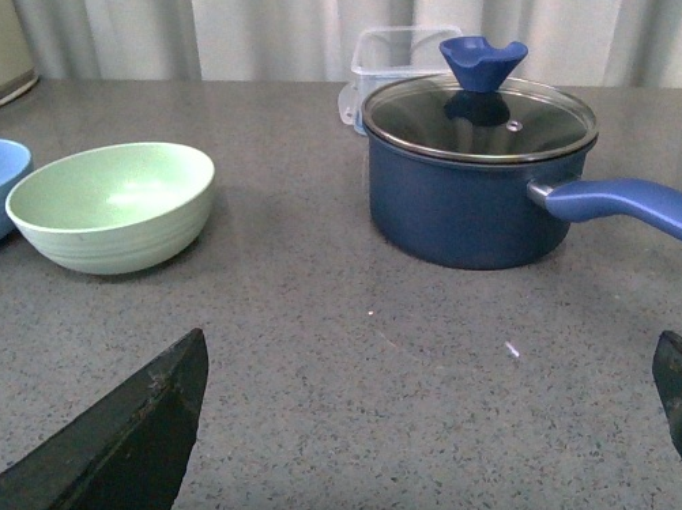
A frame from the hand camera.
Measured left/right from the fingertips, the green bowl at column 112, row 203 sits 22 cm to the left.
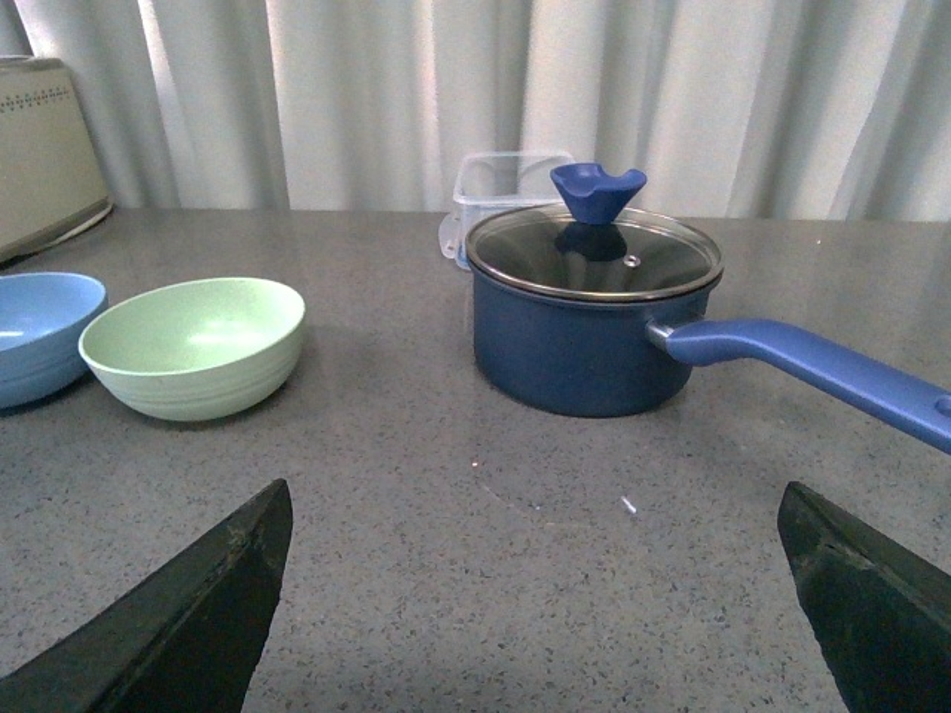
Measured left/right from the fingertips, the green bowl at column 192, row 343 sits 22 cm to the left.
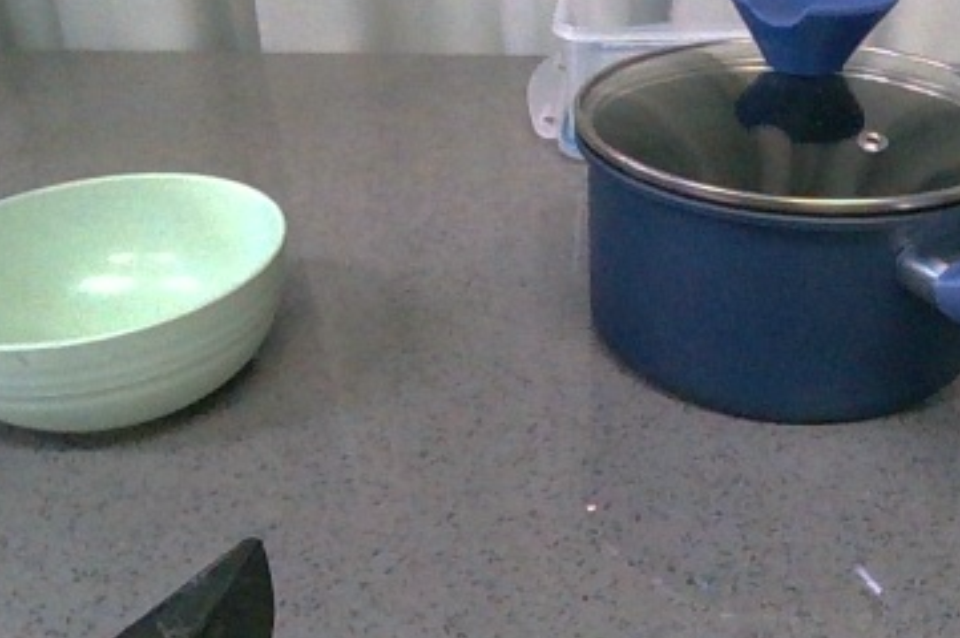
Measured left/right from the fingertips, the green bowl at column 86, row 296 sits 22 cm to the left.
